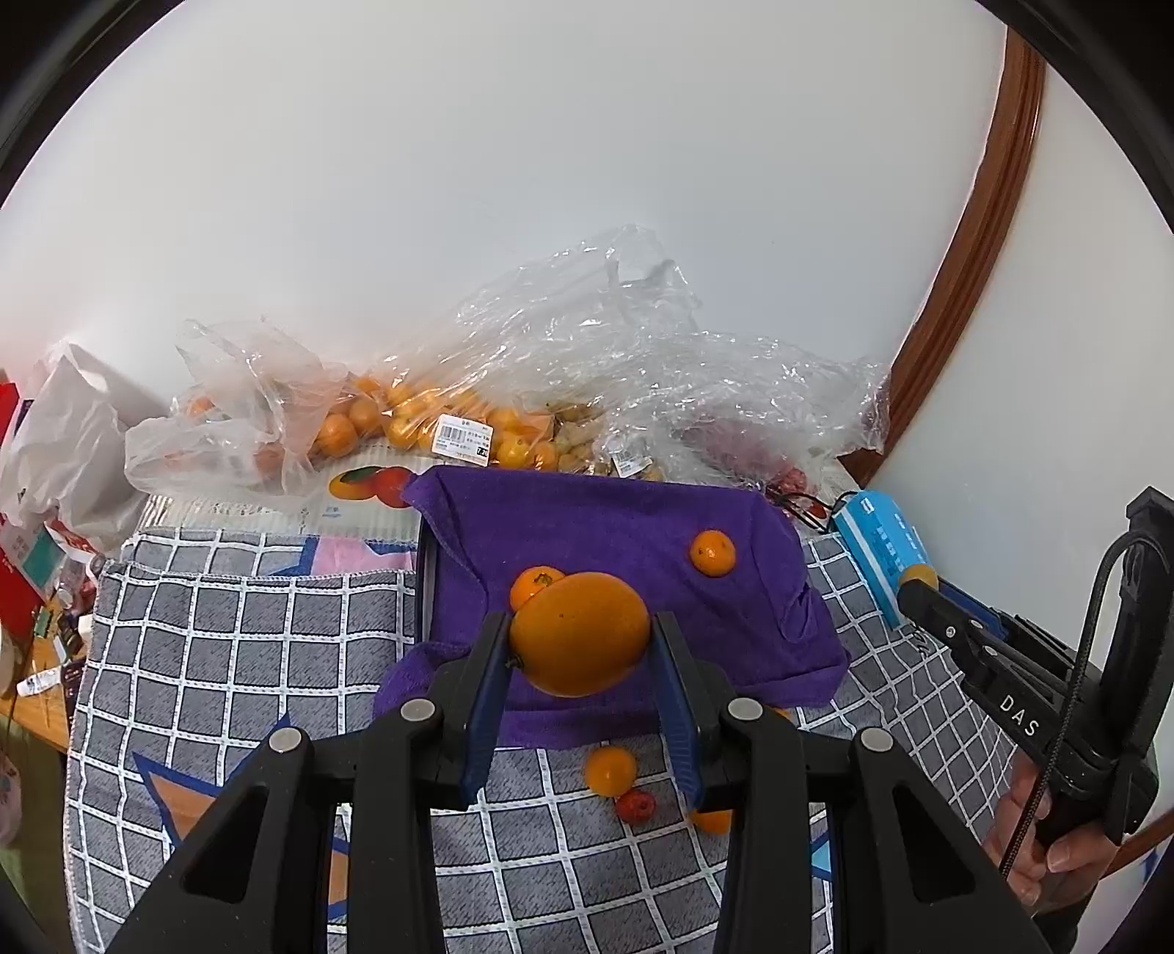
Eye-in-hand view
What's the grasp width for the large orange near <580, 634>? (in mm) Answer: Probably around 35 mm.
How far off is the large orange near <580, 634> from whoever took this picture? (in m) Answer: Its depth is about 0.105 m.
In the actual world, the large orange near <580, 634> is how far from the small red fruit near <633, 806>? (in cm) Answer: Looks like 19.1 cm.
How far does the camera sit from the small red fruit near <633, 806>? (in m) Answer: 0.225 m, roughly.
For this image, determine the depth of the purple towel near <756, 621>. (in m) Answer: It's about 0.363 m away.
